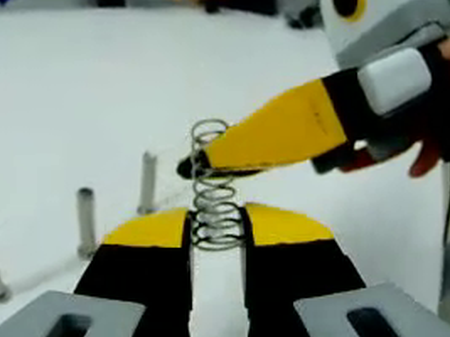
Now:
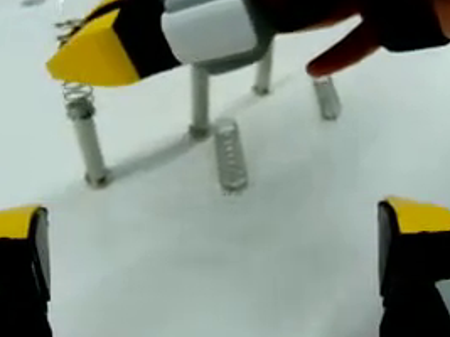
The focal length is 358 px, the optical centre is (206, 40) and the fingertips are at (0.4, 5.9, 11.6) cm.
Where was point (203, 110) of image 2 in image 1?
[89, 231]
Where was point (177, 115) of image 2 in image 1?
[67, 237]
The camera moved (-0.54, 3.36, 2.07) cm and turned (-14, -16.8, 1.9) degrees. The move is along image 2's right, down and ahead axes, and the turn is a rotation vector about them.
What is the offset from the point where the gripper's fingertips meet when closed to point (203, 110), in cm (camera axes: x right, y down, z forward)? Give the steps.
Match in image 1: (89, 231)
Lens distortion: too large to triangulate
Depth ≈ 22.7 cm
Right of the camera = (x − centre x) × depth ÷ focal length = (203 − 206) × 22.7 ÷ 358 = -0.2 cm
Down from the camera = (y − centre y) × depth ÷ focal length = (110 − 40) × 22.7 ÷ 358 = 4.4 cm
From the fingertips = (right, down, depth) − fingertips = (-0.2, 4.4, 22.7) − (0.4, 5.9, 11.6) = (-0.6, -1.5, 11.1) cm
Between the fingers? no
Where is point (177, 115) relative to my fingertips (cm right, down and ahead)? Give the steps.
Match in image 1: (67, 237)
Lens distortion: too large to triangulate
Depth ≈ 25.7 cm
Right of the camera = (x − centre x) × depth ÷ focal length = (177 − 206) × 25.7 ÷ 358 = -2.1 cm
Down from the camera = (y − centre y) × depth ÷ focal length = (115 − 40) × 25.7 ÷ 358 = 5.4 cm
From the fingertips = (right, down, depth) − fingertips = (-2.1, 5.4, 25.7) − (0.4, 5.9, 11.6) = (-2.5, -0.5, 14.1) cm
Between the fingers? no
